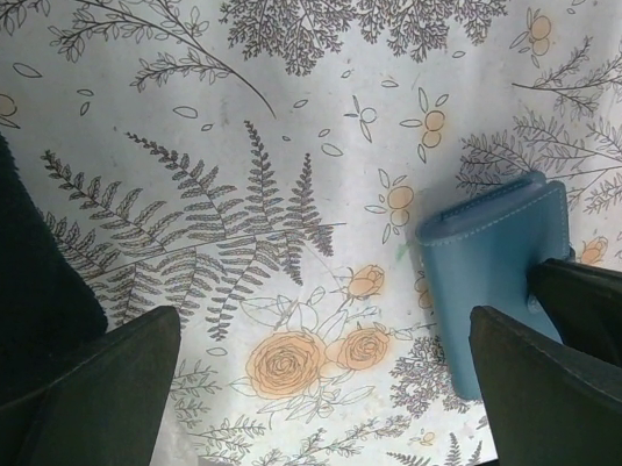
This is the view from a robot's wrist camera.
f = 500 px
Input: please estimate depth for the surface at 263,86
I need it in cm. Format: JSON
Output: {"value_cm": 19.1}
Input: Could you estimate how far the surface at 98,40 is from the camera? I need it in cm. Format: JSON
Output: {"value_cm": 17.0}
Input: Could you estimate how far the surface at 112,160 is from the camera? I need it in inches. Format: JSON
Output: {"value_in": 7.3}
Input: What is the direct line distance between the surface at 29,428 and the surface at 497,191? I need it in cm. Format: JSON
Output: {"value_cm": 21.5}
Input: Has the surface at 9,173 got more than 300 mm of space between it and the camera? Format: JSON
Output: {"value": false}
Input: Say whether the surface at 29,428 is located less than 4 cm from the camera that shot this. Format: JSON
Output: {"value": false}
